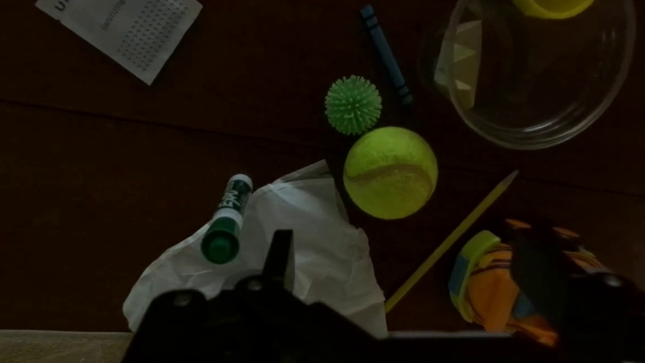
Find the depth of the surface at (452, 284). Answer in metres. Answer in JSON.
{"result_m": 0.332}

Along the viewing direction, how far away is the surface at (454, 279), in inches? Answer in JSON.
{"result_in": 12.9}

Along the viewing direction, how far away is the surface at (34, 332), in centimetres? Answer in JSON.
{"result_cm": 32.0}

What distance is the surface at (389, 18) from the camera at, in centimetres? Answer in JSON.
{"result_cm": 28.8}

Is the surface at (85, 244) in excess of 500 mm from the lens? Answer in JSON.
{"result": false}

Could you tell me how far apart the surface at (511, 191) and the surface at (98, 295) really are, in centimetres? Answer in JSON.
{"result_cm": 34.0}

